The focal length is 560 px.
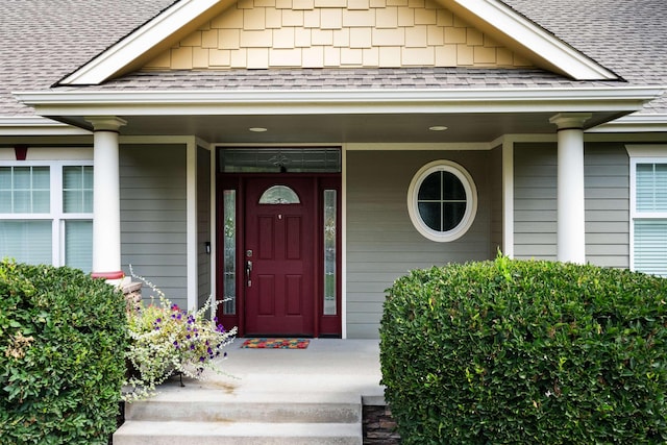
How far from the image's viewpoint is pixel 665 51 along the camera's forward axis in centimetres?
744

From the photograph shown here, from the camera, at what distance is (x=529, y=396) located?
3012 millimetres

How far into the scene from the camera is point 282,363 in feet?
19.3

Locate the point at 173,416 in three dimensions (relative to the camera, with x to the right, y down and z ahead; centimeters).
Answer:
(-131, 159, 456)

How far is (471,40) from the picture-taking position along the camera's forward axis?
579 cm

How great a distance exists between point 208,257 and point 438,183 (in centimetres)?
313

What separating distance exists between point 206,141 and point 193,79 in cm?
167

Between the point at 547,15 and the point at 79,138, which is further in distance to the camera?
the point at 547,15

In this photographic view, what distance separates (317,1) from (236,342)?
163 inches

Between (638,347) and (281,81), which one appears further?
(281,81)

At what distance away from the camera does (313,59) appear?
585 centimetres

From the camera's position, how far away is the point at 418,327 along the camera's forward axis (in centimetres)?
341

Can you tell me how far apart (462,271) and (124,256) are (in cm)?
457

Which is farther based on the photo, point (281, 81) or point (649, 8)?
point (649, 8)

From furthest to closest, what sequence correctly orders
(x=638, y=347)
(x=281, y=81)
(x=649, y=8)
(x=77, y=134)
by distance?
(x=649, y=8) → (x=77, y=134) → (x=281, y=81) → (x=638, y=347)

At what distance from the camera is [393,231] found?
23.3 feet

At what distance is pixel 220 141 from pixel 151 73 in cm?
160

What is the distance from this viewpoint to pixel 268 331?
24.2 feet

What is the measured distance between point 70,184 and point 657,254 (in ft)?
23.4

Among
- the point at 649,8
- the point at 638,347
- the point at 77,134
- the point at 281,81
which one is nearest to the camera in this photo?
the point at 638,347

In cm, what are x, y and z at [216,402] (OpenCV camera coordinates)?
(-96, 148, 456)

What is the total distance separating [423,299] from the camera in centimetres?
350

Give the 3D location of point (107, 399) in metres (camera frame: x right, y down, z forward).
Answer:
(-1.64, 1.29, 4.05)
